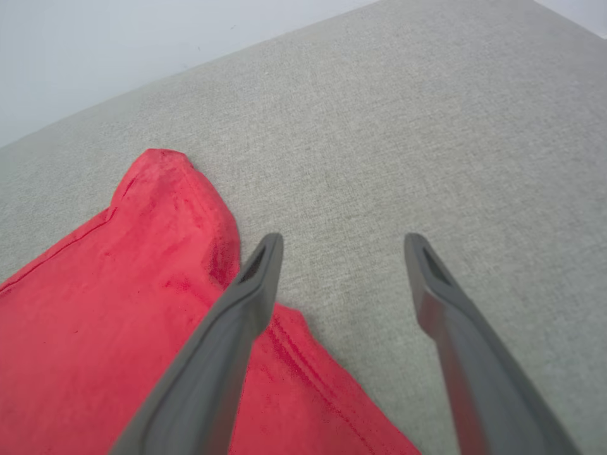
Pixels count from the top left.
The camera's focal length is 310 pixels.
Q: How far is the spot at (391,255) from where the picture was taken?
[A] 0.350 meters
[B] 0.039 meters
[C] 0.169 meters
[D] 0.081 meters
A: C
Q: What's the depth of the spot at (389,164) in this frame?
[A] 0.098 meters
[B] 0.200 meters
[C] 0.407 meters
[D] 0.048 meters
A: B
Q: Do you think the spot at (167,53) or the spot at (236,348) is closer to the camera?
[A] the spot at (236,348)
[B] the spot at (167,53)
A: A
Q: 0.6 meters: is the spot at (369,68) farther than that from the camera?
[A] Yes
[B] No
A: B
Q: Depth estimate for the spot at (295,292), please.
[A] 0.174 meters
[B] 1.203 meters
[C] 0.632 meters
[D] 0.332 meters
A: A
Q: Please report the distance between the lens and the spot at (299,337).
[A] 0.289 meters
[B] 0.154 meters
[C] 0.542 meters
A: B
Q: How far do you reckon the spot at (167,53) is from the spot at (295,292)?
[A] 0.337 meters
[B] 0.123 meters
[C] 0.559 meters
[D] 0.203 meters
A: C
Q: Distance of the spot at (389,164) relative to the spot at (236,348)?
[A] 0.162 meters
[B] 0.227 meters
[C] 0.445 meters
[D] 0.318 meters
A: A
